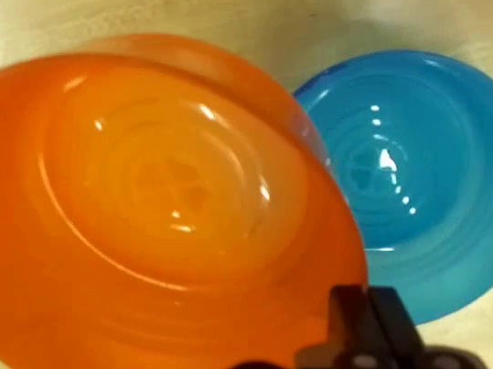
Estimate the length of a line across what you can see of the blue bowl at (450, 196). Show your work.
Real size ≈ 11.3 cm
Opposite edges: (389, 51), (487, 291)
Size in the image = √((487 - 389)² + (291 - 51)²) = 259 px
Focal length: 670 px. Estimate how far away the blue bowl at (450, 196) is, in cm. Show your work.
Depth = focal length · real size / size in the image = 670 · 11.3 / 259 = 29.2 cm
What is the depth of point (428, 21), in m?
0.289
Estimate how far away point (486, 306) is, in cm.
34.5
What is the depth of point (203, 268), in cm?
22.9
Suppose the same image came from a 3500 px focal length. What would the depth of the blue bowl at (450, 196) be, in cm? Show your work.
Depth = focal length · real size / size in the image = 3500 · 11.3 / 259 = 152.7 cm
